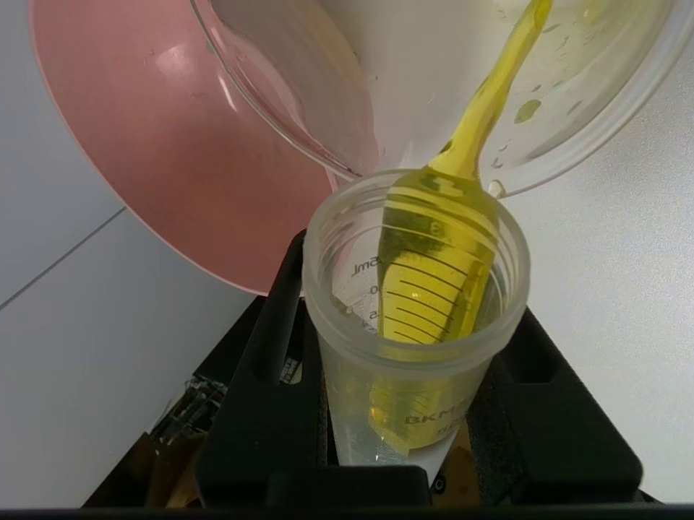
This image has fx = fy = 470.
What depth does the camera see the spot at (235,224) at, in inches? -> About 9.7 in.
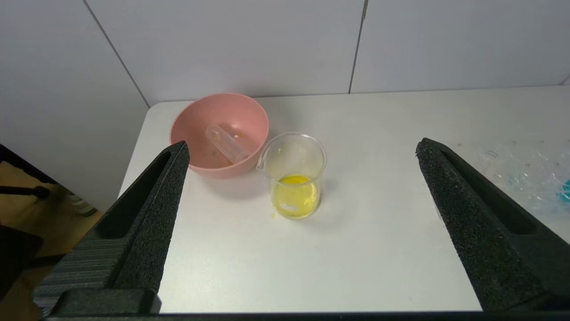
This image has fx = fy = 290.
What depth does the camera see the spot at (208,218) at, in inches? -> About 17.3 in.
